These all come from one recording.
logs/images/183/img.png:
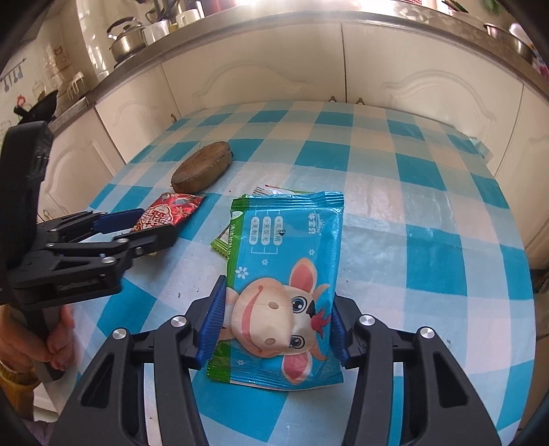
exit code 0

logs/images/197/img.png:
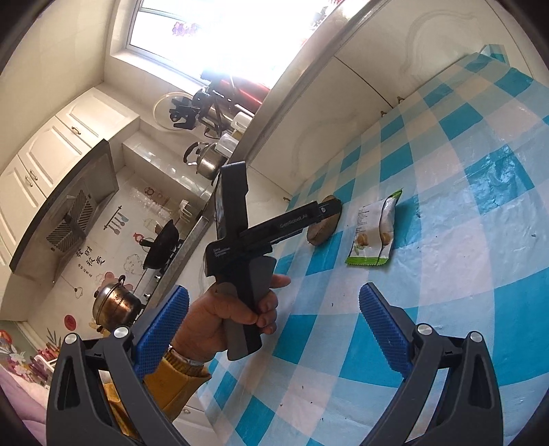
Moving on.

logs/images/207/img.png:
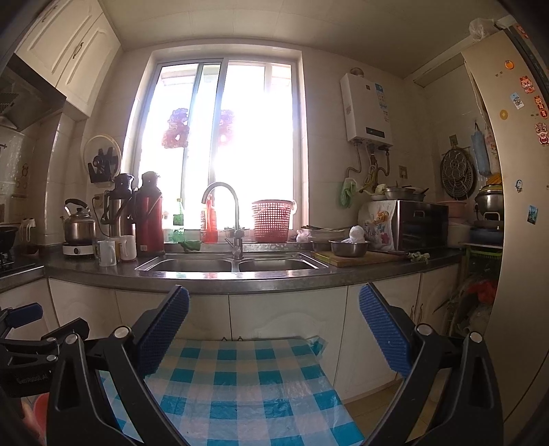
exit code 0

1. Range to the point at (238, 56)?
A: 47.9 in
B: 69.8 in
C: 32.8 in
A
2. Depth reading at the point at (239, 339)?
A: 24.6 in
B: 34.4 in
A
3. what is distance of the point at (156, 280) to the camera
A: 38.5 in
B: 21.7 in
B
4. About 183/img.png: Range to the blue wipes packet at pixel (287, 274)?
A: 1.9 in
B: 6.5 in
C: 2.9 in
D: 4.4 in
D
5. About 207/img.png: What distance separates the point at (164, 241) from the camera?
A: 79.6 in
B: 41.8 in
B
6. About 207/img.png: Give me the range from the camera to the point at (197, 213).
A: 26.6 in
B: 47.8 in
B
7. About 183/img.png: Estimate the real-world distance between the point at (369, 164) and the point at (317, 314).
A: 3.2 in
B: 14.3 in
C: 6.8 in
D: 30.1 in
C
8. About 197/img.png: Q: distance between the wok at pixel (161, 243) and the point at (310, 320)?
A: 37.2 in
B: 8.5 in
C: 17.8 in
A
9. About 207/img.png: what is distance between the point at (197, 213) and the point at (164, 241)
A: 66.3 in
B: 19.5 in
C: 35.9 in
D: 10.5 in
D
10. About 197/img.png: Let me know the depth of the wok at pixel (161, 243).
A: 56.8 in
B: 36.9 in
B
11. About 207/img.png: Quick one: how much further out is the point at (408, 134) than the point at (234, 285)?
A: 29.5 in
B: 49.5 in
A
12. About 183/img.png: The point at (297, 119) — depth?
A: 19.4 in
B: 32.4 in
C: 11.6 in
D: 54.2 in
C
